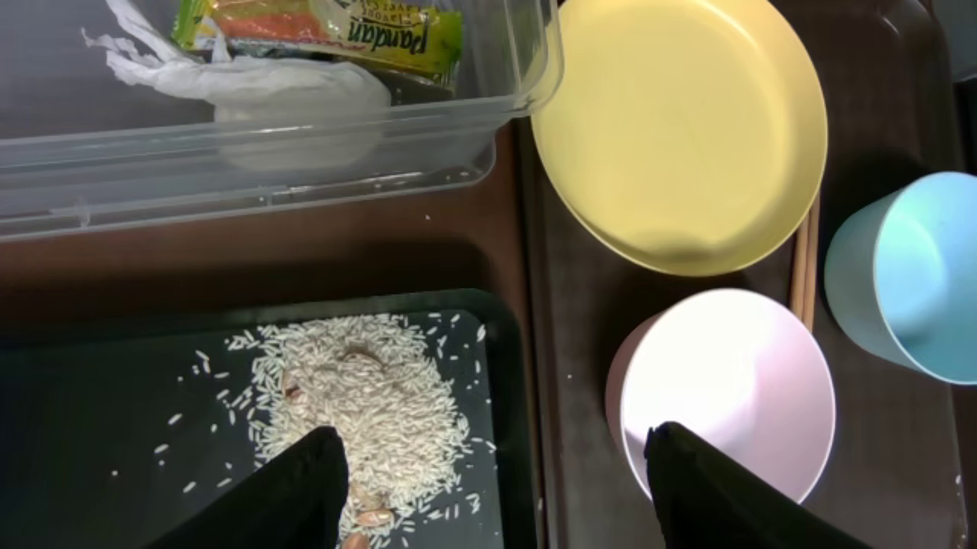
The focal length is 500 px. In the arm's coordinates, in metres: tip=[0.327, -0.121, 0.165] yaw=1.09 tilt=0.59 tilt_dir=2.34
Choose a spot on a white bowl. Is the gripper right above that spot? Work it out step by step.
White bowl: at (721, 366)
Going straight down, the gripper lands at: (421, 370)
Gap right in the image ≈ 0.173 m
Gap up in the image ≈ 0.001 m
Image right, in the arm's axes = (cos(yaw), sin(yaw)) = (cos(1.09), sin(1.09)) = (0.462, 0.887)
Image up, in the arm's axes = (-sin(yaw), cos(yaw)) = (-0.887, 0.462)
Move = gap right · image right + gap up · image up = 0.173 · (0.462, 0.887) + 0.001 · (-0.887, 0.462) = (0.079, 0.154) m
New position = tip + move = (0.327, -0.121) + (0.079, 0.154) = (0.406, 0.033) m
Distance to move = √(0.079² + 0.154²) = 0.173 m
Lined up (within 0.02 m)? 0.173 ≥ 0.02, so no
